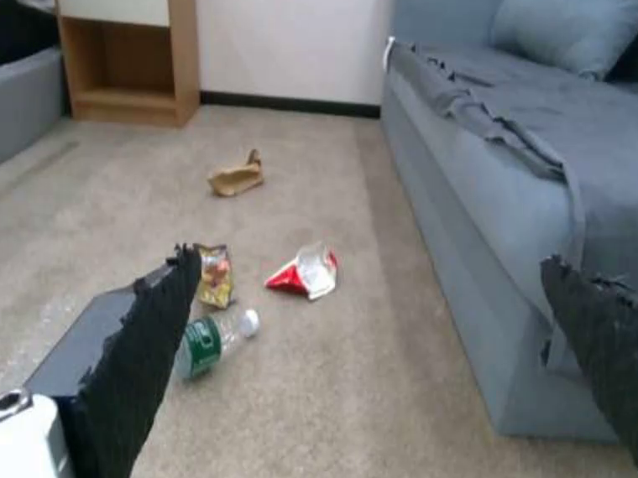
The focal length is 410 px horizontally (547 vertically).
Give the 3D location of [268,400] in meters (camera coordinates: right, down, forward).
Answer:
(-0.078, 0.189, 0.628)

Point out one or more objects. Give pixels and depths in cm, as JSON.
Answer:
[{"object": "tan scrap", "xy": [235, 178], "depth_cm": 119.1}, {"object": "red-and-white wrapper", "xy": [305, 270], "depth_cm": 85.3}, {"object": "green label", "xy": [213, 338], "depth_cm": 63.7}, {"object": "yellow-brown snack wrapper", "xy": [215, 275], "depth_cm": 85.4}]

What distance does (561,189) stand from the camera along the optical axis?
46.1cm

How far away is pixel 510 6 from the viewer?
1.444m

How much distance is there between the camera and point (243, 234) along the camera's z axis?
3.321 ft

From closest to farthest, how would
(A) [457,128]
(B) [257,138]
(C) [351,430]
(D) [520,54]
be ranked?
(C) [351,430], (A) [457,128], (D) [520,54], (B) [257,138]

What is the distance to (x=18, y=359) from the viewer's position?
0.658m

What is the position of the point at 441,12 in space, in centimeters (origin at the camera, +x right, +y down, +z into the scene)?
(48.1, -66.5, 161.1)

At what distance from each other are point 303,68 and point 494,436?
5.000 feet

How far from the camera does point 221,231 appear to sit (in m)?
1.019

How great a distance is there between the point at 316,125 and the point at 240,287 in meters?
1.022

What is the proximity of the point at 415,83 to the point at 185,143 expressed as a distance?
825 millimetres

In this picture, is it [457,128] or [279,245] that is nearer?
[457,128]

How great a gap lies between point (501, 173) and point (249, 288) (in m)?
0.510

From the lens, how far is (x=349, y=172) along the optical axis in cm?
138.6

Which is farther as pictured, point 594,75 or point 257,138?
point 257,138

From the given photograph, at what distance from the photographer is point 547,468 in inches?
22.18

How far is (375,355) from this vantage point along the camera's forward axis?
0.719 meters
